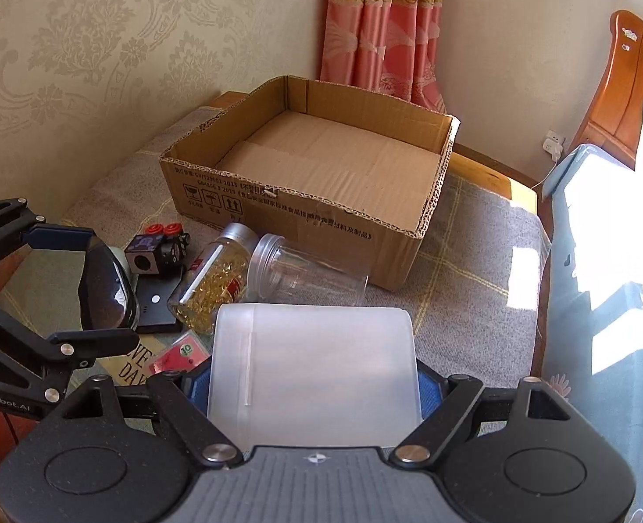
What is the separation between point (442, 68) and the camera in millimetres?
1120

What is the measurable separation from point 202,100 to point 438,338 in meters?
0.54

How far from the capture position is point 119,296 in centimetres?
16.1

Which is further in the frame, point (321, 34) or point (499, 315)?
point (321, 34)

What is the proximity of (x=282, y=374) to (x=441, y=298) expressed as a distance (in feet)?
0.74

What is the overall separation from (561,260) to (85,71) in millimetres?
1169

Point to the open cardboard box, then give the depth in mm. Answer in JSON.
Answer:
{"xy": [310, 174], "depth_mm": 355}

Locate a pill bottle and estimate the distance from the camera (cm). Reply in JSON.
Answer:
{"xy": [209, 284], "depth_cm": 24.8}

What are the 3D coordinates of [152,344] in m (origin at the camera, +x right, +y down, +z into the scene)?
(-0.146, 0.069, 0.249)

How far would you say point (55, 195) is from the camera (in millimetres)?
316

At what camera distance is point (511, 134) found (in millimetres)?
1186

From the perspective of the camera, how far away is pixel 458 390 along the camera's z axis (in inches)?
3.17

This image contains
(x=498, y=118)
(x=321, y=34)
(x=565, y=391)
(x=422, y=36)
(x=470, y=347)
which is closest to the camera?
(x=470, y=347)

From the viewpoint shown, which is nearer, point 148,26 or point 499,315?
point 499,315

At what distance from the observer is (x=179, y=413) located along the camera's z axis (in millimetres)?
66

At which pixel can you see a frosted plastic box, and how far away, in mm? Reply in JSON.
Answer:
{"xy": [312, 372], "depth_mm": 103}

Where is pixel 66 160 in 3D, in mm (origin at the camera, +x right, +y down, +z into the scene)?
(-329, -139, 315)

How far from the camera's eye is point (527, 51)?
2.928ft

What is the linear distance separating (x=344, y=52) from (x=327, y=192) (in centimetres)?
65.8

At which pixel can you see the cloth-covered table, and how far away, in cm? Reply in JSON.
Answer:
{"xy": [468, 289], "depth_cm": 29.9}

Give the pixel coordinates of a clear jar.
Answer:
[301, 280]

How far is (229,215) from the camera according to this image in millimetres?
303
